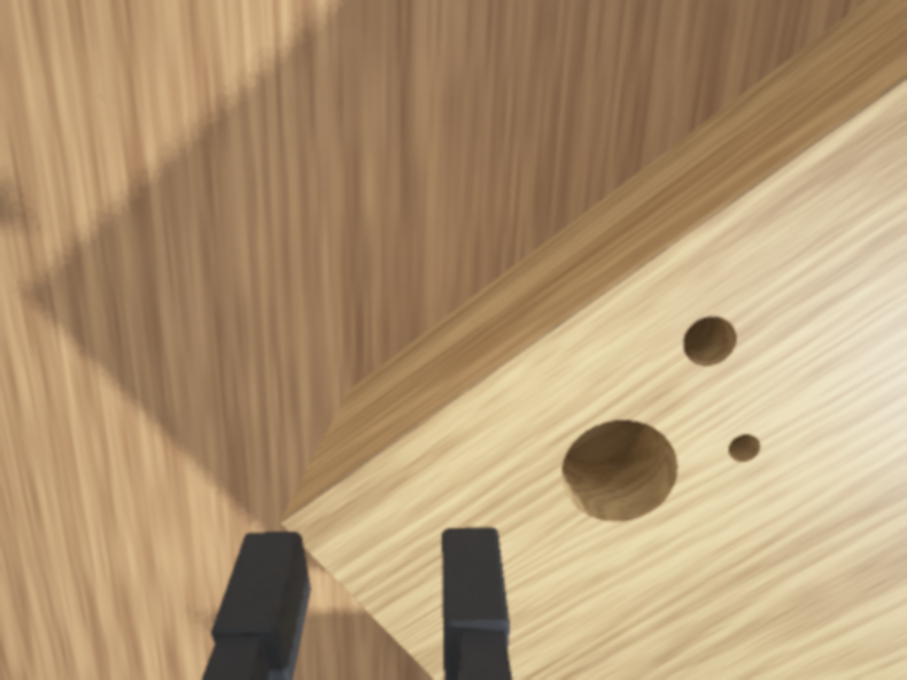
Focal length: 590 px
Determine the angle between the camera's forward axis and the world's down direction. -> Around 18 deg.
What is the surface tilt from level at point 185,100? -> Around 0 deg.
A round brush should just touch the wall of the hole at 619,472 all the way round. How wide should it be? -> Around 1 in.
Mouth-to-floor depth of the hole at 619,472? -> Around 1 in.
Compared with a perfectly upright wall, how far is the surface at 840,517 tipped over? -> Around 90 deg.
